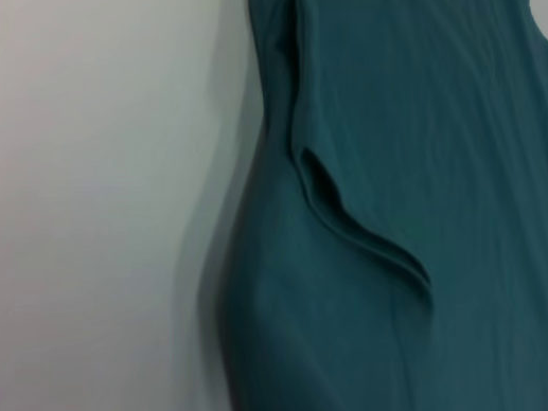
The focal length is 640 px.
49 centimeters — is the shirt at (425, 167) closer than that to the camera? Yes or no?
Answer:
Yes
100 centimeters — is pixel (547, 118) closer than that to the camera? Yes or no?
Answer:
Yes
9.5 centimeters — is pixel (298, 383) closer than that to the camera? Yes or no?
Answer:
No
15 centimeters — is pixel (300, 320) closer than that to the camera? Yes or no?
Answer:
No
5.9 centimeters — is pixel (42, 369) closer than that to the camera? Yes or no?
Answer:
No
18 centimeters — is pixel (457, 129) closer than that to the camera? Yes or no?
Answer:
No
